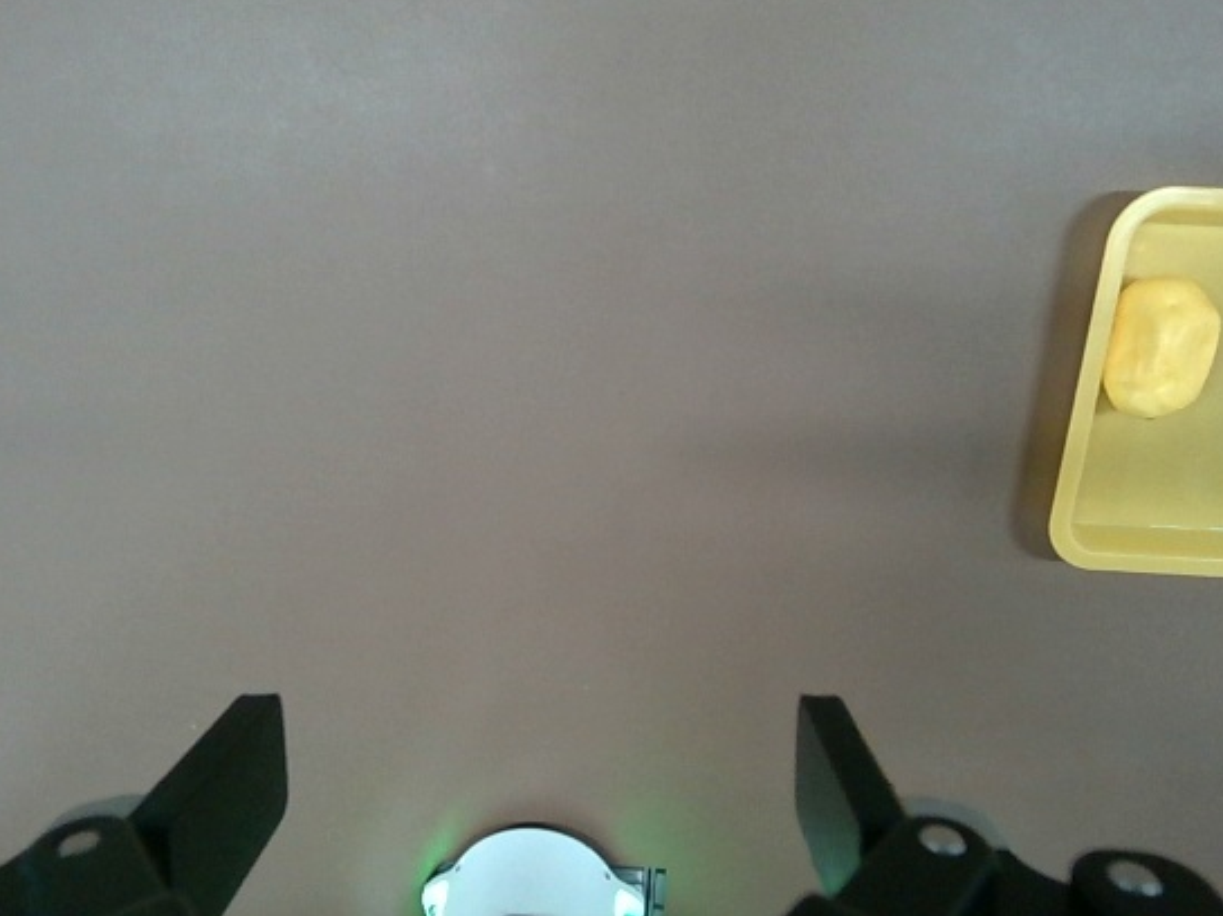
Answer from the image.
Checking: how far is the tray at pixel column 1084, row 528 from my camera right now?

61.1 centimetres

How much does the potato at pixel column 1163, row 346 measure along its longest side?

9.0 centimetres

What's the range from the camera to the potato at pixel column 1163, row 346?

53.8 centimetres

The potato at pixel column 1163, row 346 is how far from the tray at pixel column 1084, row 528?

14.3 centimetres

